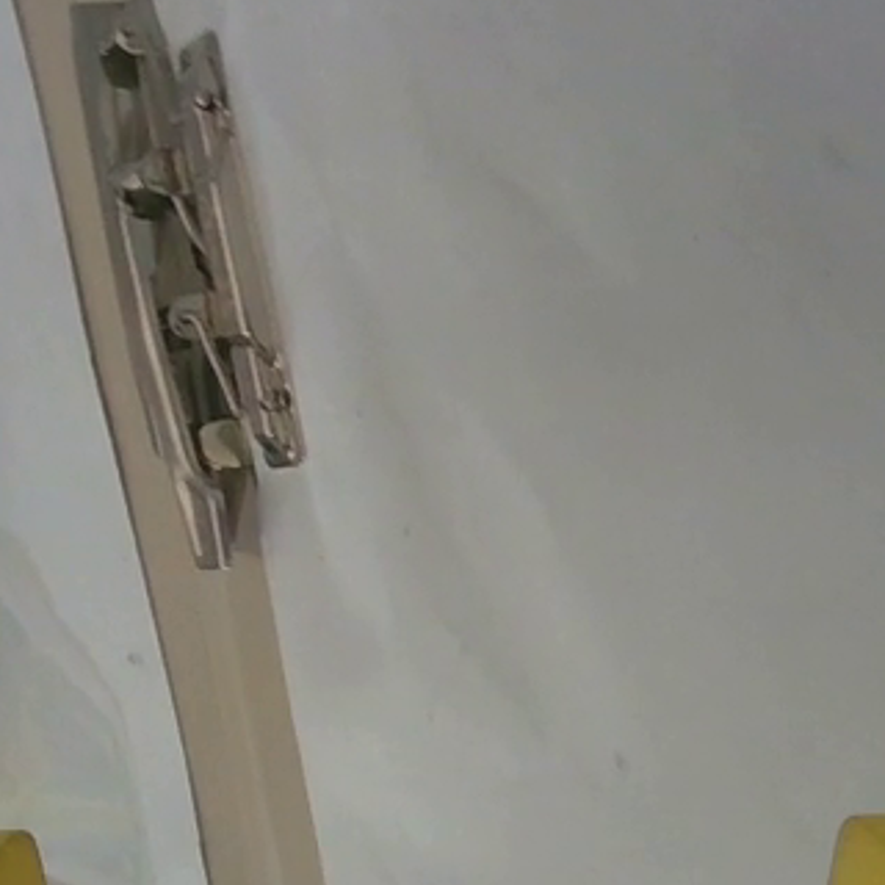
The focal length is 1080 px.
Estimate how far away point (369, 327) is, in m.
0.164
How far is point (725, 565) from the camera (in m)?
0.128
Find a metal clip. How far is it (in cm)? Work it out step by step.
Location: (211, 369)
Endpoints: (132, 0), (241, 509)
Apparent span = sqrt((241 - 132)^2 + (509 - 0)^2) = 521 px
Real span ≈ 9.3 cm
Depth = focal length * real span / apparent span = 1080 * 9.3 / 521 = 19.3 cm
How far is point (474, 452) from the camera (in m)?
0.154
